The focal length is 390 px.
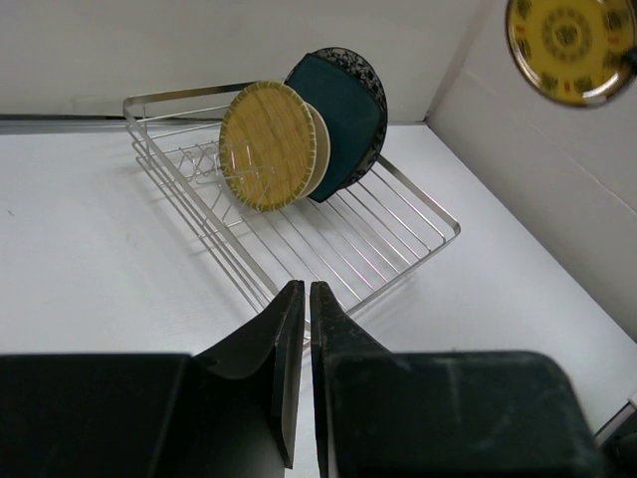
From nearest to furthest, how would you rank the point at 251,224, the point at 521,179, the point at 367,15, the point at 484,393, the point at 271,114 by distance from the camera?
the point at 484,393
the point at 271,114
the point at 251,224
the point at 367,15
the point at 521,179

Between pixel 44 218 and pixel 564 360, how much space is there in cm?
76.2

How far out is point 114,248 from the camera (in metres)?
0.472

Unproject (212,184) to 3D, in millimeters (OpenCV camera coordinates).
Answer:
(-168, -92, 600)

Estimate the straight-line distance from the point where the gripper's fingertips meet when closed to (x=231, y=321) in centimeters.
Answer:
33.7

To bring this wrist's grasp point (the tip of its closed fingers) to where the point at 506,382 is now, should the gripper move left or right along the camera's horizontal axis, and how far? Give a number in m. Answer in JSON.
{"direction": "right", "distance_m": 0.021}

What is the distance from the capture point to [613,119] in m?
0.696

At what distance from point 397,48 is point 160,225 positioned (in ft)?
2.024

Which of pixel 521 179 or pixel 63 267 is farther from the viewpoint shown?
pixel 521 179

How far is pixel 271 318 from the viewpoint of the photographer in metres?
0.104

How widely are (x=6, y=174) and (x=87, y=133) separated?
0.130 m

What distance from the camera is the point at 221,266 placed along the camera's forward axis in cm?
50.6

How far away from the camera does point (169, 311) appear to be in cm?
44.5

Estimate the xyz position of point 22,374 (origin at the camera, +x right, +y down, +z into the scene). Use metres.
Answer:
(-0.026, 0.011, 0.034)

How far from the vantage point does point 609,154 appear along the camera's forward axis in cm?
71.1

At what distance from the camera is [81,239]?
0.465m

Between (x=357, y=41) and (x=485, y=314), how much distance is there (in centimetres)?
55.8

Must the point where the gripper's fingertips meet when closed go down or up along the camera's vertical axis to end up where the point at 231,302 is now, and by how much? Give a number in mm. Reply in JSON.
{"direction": "down", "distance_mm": 55}

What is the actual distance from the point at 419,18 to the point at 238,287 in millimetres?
662

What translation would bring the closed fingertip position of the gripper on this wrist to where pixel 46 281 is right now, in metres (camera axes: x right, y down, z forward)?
(-0.293, 0.024, 0.270)

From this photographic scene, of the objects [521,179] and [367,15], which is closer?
[367,15]

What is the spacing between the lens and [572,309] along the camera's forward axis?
69.9cm

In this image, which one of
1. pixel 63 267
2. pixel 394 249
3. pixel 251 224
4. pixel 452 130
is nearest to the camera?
pixel 63 267

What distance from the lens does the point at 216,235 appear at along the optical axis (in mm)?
534

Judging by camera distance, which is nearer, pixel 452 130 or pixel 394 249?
pixel 394 249

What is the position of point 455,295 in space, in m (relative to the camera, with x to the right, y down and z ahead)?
(0.214, 0.081, 0.620)

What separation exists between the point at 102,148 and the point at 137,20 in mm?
190
